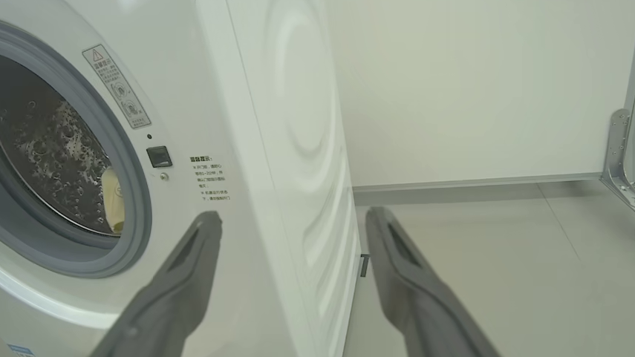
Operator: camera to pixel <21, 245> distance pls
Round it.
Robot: 47 centimeters
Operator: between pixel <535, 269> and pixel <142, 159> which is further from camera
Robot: pixel <535, 269>
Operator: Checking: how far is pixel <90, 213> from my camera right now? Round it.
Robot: 55 centimeters
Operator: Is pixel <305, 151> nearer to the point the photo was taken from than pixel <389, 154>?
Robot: yes
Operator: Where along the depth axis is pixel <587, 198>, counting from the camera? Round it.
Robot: 95 centimeters
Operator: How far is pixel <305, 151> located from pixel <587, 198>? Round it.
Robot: 84 centimeters
